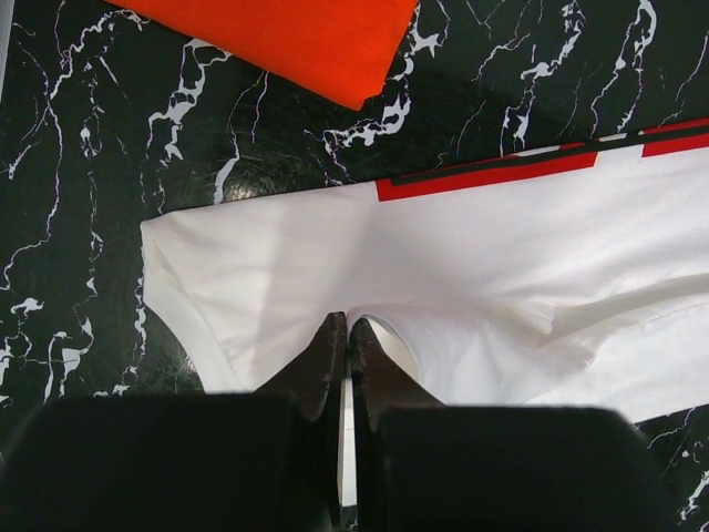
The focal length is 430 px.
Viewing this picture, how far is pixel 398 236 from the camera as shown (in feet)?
1.008

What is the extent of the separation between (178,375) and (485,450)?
34.1 centimetres

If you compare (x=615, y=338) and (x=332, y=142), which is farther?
(x=615, y=338)

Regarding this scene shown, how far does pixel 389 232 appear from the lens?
306mm

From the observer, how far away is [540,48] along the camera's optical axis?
0.291 meters

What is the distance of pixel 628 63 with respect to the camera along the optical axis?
0.298 metres

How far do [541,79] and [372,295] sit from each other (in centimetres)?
19.2

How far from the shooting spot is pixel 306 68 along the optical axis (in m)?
0.264

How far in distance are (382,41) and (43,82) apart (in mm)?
218

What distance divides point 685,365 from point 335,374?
1.281 ft

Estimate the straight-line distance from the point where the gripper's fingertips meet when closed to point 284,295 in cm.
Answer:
17.2

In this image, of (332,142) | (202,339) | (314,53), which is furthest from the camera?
(202,339)

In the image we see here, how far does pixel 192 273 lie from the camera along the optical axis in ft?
0.988

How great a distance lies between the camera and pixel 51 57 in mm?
271

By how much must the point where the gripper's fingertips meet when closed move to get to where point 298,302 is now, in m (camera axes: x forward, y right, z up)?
(0.166, -0.040, -0.004)

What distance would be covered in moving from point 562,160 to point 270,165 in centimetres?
20.6

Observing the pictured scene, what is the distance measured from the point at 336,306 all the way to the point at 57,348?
0.211 meters

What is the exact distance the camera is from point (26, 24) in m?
0.266

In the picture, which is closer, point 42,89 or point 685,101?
point 42,89

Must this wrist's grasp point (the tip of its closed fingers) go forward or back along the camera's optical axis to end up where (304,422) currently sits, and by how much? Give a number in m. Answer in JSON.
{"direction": "back", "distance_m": 0.106}

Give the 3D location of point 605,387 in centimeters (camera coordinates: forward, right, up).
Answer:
(34.7, 20.2, -9.5)

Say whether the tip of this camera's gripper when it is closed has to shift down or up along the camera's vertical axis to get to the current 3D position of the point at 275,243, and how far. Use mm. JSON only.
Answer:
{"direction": "up", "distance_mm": 38}

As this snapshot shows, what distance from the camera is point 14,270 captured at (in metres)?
0.303

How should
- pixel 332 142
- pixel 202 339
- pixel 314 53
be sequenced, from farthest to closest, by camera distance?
pixel 202 339 → pixel 332 142 → pixel 314 53

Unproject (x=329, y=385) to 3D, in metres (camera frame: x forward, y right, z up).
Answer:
(0.087, -0.005, -0.023)

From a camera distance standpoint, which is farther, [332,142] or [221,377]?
[221,377]

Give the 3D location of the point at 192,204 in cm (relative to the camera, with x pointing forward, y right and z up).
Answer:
(30.0, -11.4, 4.6)
